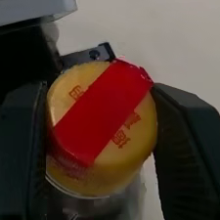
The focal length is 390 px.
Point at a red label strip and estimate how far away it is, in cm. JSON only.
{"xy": [101, 109], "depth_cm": 8.5}
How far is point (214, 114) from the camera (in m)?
0.08
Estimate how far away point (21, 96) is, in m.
0.09
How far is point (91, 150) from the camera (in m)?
0.08
